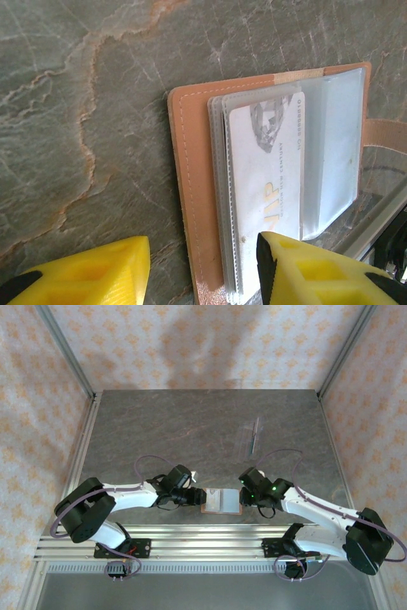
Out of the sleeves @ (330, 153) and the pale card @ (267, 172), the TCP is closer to the pale card.
